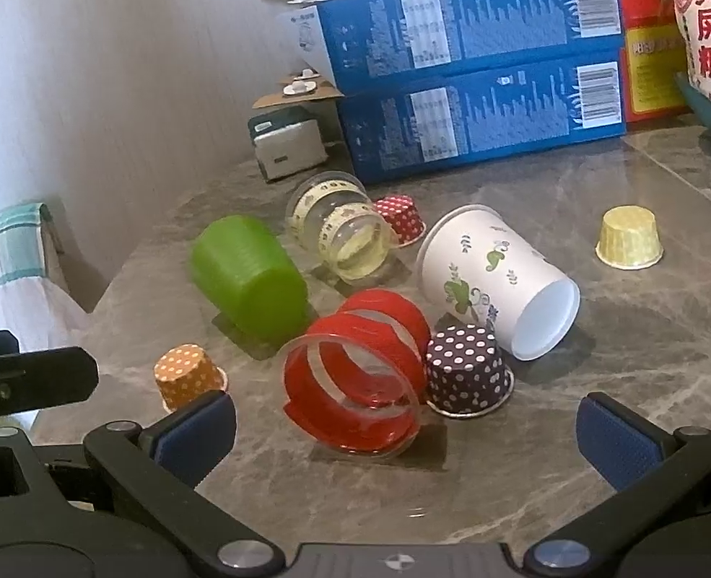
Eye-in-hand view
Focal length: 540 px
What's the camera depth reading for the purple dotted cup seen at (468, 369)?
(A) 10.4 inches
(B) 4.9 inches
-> A
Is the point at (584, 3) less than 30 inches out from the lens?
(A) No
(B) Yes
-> B
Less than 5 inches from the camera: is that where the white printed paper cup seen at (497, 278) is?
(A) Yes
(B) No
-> B
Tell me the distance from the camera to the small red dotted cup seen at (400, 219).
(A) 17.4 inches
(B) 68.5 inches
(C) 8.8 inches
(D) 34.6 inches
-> A
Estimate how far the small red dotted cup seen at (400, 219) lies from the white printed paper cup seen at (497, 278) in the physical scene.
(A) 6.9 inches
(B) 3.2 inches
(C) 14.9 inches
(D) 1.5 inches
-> A
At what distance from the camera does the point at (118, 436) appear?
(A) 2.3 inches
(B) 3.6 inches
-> B
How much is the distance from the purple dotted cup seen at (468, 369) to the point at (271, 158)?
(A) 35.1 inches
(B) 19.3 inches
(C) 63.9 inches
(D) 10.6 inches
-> B
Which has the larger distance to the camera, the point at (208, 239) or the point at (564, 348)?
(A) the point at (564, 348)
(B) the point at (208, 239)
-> B
